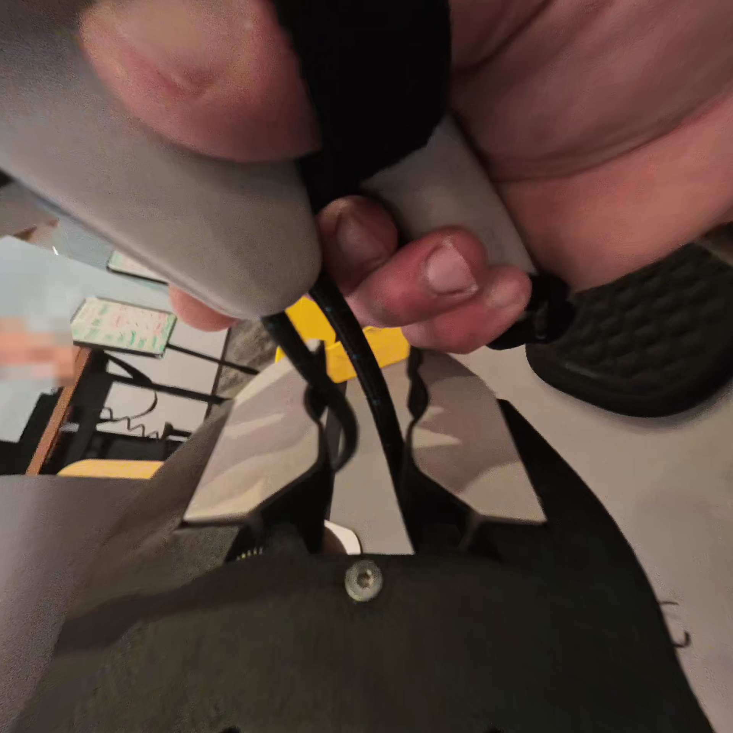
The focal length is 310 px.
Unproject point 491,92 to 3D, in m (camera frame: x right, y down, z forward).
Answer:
(0.024, -0.052, 0.058)

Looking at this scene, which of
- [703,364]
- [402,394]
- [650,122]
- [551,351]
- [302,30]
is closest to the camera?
[302,30]

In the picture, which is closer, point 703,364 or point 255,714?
point 255,714

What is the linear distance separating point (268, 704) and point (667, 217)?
0.120 meters

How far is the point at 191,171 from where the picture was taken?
0.149 feet

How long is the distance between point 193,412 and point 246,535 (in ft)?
15.423

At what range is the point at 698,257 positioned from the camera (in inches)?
7.82

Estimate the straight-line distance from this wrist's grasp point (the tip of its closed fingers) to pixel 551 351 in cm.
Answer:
18.8

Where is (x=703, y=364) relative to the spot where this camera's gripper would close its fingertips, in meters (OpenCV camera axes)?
(0.200, 0.009, 0.040)

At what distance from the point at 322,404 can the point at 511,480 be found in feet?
0.200

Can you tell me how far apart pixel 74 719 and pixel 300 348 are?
0.068 metres

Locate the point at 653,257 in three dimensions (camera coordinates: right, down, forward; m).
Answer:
(0.077, -0.029, 0.083)

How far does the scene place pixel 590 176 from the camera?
0.073m

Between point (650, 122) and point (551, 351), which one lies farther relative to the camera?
point (551, 351)

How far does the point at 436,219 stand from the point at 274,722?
0.092 m

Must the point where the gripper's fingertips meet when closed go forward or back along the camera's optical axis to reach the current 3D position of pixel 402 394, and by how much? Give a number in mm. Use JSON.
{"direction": "forward", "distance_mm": 258}

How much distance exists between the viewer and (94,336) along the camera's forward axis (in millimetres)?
1181

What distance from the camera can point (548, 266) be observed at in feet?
0.302

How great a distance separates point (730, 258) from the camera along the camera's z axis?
0.374ft

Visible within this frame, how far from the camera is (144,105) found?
37 millimetres

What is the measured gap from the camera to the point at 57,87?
0.121 feet

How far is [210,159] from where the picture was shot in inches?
1.81

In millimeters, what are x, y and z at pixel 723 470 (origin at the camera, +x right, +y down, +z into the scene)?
(207, 60, 178)

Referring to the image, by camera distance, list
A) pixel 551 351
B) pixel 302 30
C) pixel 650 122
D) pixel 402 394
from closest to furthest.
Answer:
pixel 302 30
pixel 650 122
pixel 551 351
pixel 402 394

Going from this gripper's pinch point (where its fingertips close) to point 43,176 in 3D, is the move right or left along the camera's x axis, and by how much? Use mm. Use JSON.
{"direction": "left", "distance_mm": 41}

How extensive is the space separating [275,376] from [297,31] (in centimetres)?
8.1
